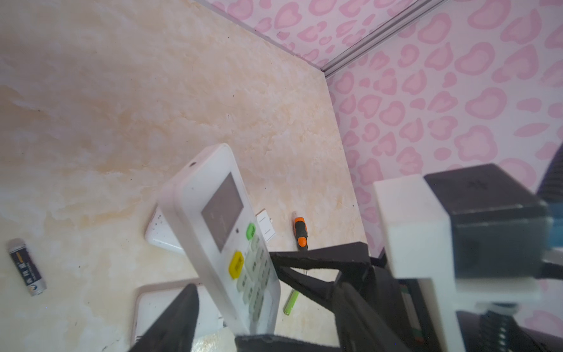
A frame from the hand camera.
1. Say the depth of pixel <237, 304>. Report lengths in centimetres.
11.4 cm.
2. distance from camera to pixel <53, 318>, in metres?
0.178 m.
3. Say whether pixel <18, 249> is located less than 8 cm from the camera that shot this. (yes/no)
No.
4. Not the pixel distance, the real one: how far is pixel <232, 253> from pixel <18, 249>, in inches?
8.0 in.
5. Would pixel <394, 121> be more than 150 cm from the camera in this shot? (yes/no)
No.
